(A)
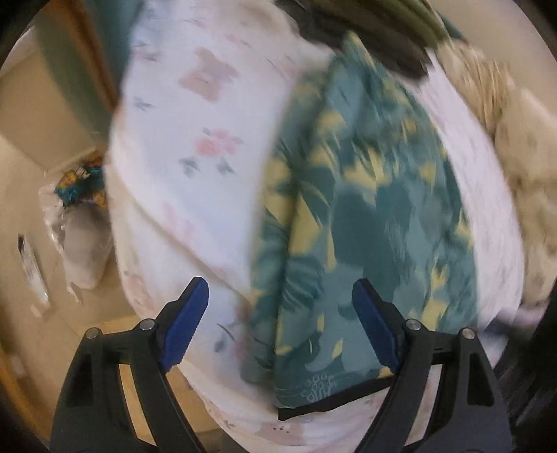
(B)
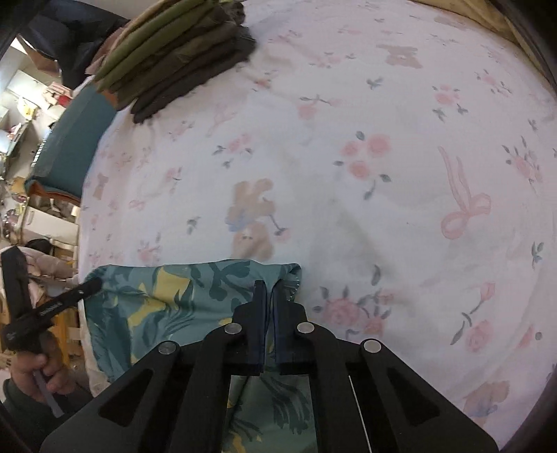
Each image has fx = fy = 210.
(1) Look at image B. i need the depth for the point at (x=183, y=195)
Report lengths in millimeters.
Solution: The camera's distance to the point at (x=183, y=195) comes out to 223 mm.
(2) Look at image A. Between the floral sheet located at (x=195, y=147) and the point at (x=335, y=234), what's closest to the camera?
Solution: Weighing the floral sheet located at (x=195, y=147) against the point at (x=335, y=234) for camera distance, the nearer is the floral sheet located at (x=195, y=147).
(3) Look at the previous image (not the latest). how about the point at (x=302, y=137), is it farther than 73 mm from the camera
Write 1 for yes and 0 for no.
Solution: 1
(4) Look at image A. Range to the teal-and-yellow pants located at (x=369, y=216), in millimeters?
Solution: The photo places the teal-and-yellow pants located at (x=369, y=216) at a depth of 178 mm.
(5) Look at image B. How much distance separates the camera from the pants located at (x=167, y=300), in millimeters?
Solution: The z-distance from the camera to the pants located at (x=167, y=300) is 167 mm.
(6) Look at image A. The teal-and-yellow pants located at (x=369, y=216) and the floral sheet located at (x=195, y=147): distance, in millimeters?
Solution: A straight line from the teal-and-yellow pants located at (x=369, y=216) to the floral sheet located at (x=195, y=147) would be 153 mm long.
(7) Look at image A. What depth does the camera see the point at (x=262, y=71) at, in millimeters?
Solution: The distance from the camera to the point at (x=262, y=71) is 177 mm.
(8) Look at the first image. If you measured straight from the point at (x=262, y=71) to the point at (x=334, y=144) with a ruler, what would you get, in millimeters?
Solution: A straight line from the point at (x=262, y=71) to the point at (x=334, y=144) would be 109 mm long.
